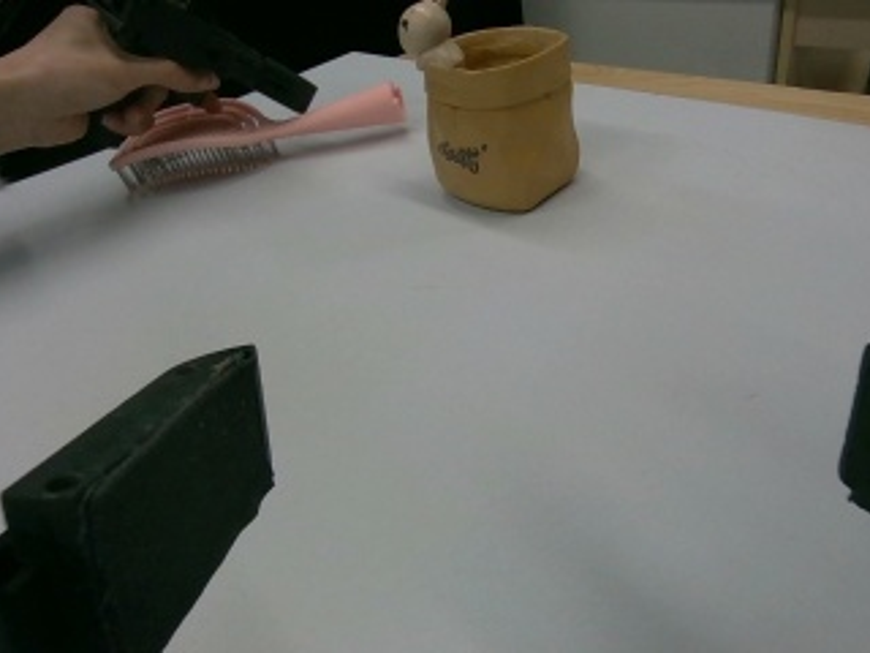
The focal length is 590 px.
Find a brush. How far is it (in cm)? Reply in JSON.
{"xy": [265, 131], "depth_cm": 42.6}
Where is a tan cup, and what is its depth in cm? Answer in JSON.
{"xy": [504, 123], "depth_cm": 28.6}
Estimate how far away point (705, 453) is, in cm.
18.3
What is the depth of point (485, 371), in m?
0.23
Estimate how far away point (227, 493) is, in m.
0.08
